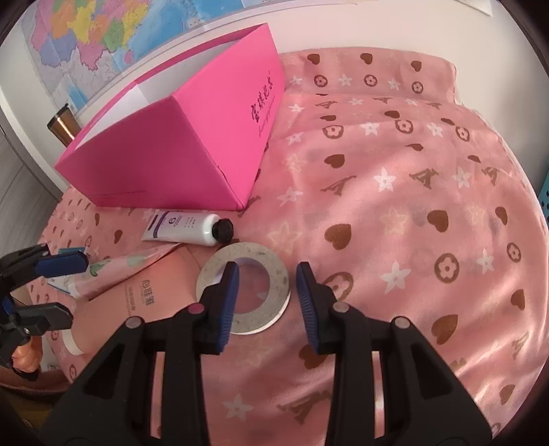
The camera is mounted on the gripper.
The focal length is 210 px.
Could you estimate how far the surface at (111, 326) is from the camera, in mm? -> It's 116 millimetres away.
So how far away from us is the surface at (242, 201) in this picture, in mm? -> It's roughly 167 millimetres from the lens.
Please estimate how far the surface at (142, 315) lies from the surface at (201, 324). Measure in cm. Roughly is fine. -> Just about 8 centimetres.
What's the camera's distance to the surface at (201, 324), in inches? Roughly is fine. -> The surface at (201, 324) sits about 3 inches away.
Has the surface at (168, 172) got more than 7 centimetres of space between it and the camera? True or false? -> True.
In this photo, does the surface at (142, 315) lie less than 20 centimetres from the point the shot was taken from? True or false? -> True.
